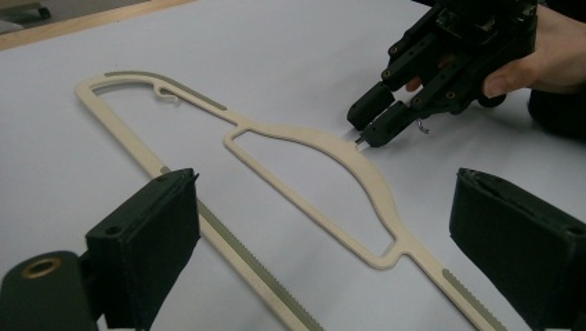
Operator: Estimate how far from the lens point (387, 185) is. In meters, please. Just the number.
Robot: 0.218
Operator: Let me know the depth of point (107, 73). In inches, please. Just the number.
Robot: 10.7
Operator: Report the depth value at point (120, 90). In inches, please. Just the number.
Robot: 10.8
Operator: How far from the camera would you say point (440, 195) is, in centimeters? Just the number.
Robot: 21.5
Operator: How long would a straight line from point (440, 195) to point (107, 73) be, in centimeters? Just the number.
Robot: 30.2
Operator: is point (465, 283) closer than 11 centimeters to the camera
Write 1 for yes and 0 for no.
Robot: 0
